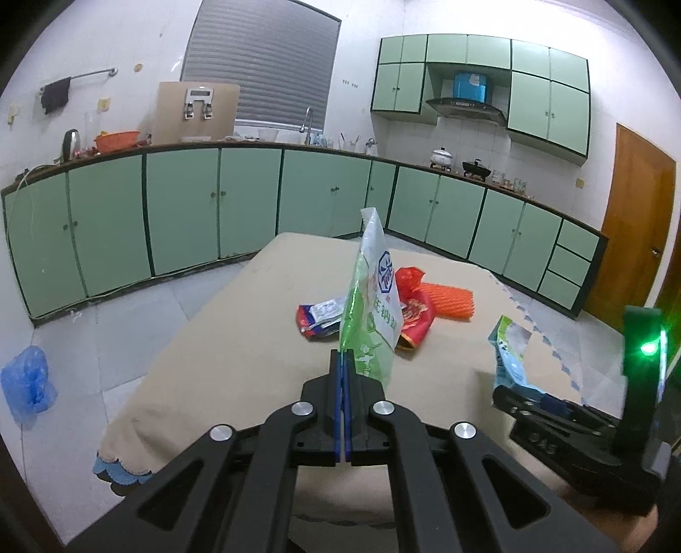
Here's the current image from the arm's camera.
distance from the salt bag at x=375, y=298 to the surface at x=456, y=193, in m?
2.303 meters
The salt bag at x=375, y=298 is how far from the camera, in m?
0.185 meters
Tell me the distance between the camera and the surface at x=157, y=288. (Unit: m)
1.198 meters
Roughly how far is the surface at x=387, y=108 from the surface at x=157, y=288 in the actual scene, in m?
2.730 meters
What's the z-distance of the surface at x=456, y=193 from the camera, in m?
2.060 meters
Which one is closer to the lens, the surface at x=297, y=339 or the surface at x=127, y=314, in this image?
the surface at x=297, y=339
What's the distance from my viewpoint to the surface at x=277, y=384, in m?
0.240 meters
